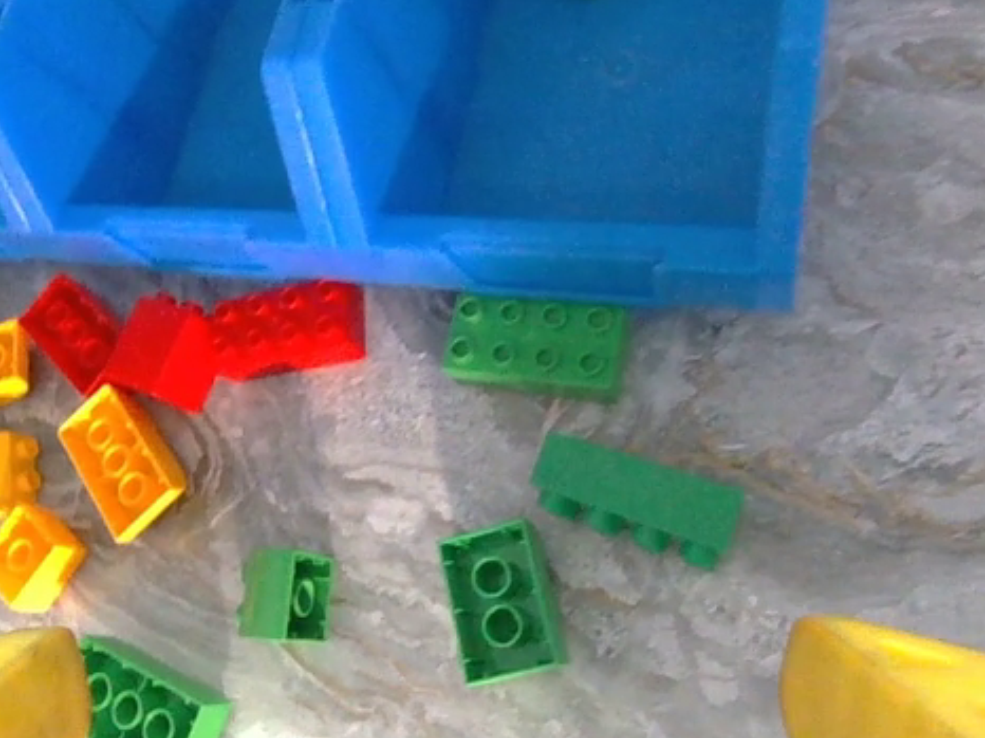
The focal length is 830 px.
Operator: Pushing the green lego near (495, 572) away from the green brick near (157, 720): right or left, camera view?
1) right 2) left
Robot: 1) right
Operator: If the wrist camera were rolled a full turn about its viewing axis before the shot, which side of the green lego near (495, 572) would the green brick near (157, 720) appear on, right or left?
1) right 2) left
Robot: 2) left
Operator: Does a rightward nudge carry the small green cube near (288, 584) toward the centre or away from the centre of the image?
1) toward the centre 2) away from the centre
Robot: 1) toward the centre
